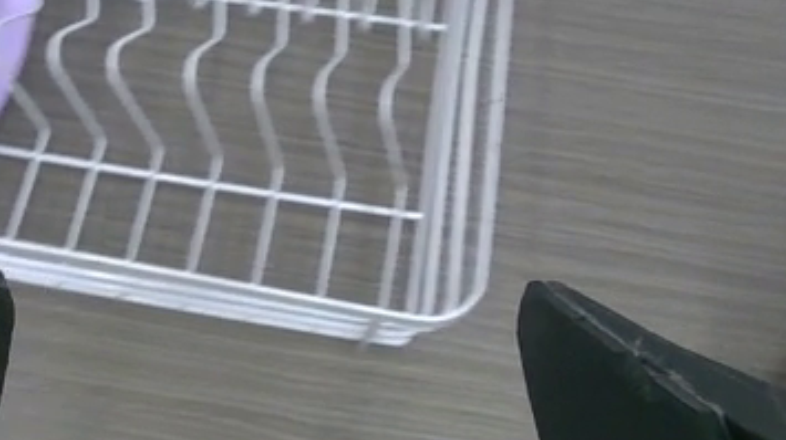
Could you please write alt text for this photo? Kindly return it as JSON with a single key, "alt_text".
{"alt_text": "A white wire rack on a grey-brown, wood-grain surface, with dark gripper fingers at the edges of the view and part of a purple object at the upper left."}
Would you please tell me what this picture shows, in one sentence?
A slightly blurry view from a gripper's camera shows a white wire rack resting on a grey-brown streaked surface, with a bit of something light purple at the upper left and the dark gripper fingers at the edges.
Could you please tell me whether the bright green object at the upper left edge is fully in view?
It's light purple, not green, and only partly in view.
please estimate depth for the rack at (226, 69)
Report lengths in metres.
Around 0.470m
